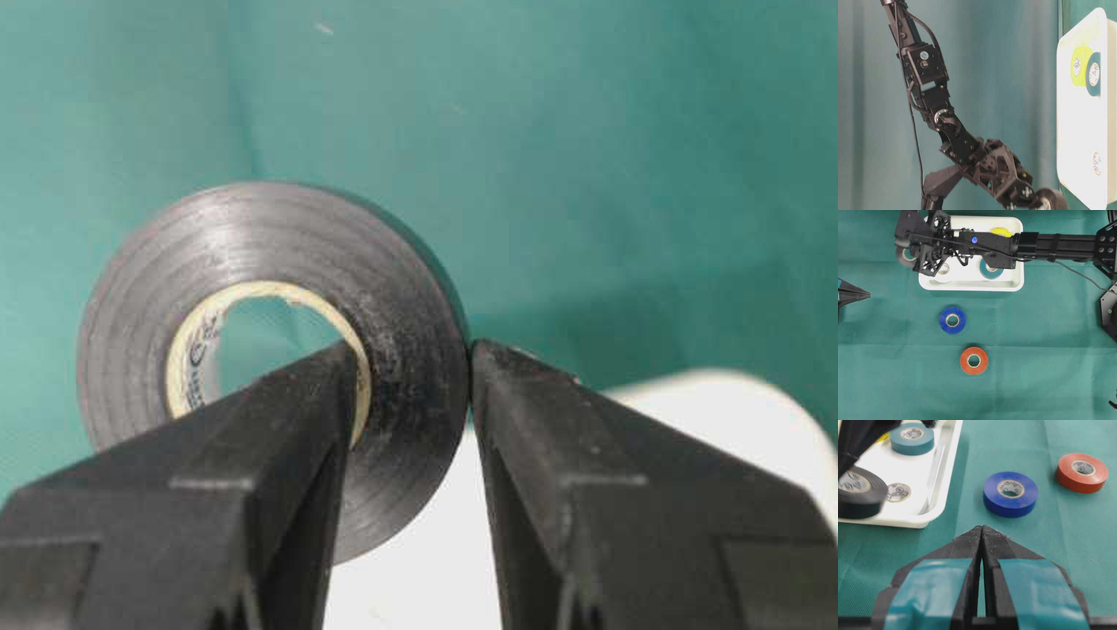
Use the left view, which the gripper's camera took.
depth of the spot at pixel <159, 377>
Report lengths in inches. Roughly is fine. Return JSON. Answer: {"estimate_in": 6}
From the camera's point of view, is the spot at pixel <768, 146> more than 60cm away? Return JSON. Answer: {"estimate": false}
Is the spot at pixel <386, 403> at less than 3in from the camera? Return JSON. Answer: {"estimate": false}
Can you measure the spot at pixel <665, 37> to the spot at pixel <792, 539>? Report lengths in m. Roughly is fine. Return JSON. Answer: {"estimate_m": 0.24}
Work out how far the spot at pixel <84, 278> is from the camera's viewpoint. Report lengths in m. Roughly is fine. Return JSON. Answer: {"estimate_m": 0.27}
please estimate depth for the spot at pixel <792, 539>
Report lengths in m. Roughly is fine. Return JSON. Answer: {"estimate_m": 0.08}
